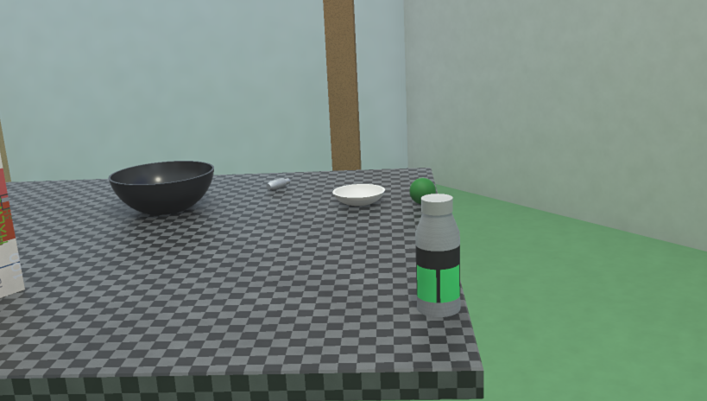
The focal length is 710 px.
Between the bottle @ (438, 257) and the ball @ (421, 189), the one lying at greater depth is the ball.
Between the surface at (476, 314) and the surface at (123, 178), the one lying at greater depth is the surface at (476, 314).
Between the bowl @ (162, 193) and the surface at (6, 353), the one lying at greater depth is the bowl @ (162, 193).
